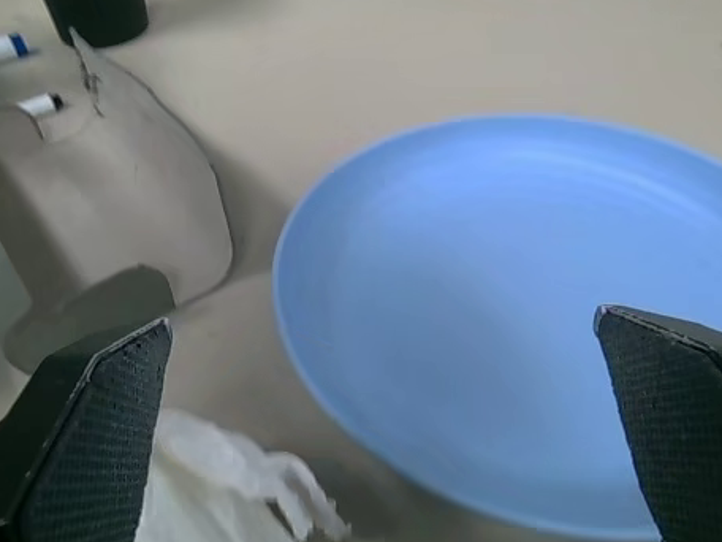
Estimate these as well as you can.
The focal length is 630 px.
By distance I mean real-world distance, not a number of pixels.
> What is the direct line distance between the spot at pixel (301, 214) and the spot at pixel (653, 370)? Answer in a sentence.
The Euclidean distance from the spot at pixel (301, 214) to the spot at pixel (653, 370) measures 17.0 cm.
> What distance separates the spot at pixel (53, 135) from the camera? Answer in a sentence.
From where the picture was taken, the spot at pixel (53, 135) is about 34.3 cm away.
> Compute the depth of the spot at pixel (505, 238) in camera coordinates. Answer in a sentence.
The spot at pixel (505, 238) appears at a camera distance of 26.1 cm.
